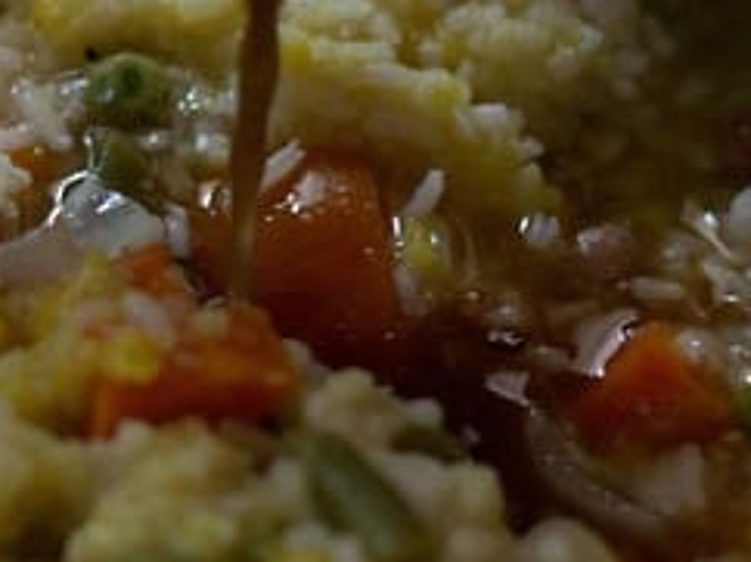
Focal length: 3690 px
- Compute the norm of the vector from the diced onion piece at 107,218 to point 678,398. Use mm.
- ~57 mm.
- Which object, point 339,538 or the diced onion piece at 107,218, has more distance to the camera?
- The diced onion piece at 107,218.
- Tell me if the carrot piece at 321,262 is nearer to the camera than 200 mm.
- No.
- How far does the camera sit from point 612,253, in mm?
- ~369 mm.
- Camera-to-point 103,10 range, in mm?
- ~378 mm.
